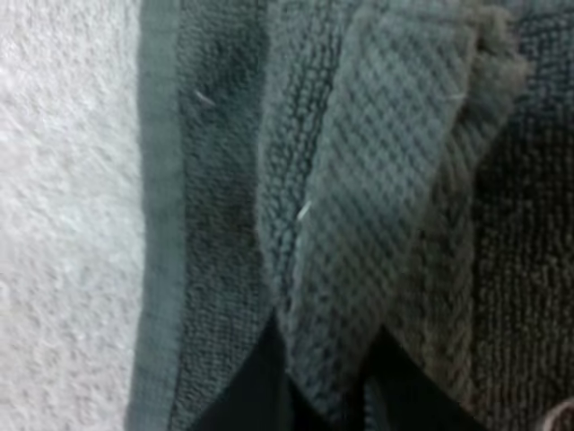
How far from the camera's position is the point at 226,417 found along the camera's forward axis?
0.07m

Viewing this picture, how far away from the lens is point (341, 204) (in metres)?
0.10

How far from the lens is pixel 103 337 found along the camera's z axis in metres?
0.17

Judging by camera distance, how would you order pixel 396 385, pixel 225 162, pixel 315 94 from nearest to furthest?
pixel 396 385 → pixel 315 94 → pixel 225 162

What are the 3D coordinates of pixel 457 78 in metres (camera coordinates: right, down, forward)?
(0.029, -0.026, 0.098)

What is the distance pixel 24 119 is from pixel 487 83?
0.467 feet

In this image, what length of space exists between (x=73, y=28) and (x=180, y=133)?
0.04m

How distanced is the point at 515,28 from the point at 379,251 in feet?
0.17

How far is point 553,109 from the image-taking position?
0.350ft

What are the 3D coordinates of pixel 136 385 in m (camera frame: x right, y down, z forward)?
(-0.048, 0.049, 0.167)

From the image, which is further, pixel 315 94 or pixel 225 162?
pixel 225 162

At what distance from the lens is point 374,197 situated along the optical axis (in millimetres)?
95

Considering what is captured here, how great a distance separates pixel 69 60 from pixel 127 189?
0.04 m

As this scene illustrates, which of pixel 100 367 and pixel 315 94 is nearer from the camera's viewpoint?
pixel 315 94

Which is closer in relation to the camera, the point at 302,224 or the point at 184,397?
the point at 302,224

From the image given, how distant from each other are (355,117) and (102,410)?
0.439 ft

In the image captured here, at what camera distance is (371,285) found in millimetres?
94

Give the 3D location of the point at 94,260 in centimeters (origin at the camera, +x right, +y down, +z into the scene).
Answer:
(-6.0, 1.1, 16.6)

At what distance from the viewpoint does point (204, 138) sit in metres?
0.14

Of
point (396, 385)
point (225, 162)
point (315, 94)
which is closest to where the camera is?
point (396, 385)

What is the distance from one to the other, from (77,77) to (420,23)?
0.337 ft

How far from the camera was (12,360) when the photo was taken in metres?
0.20

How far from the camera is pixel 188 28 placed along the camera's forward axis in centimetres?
14.0
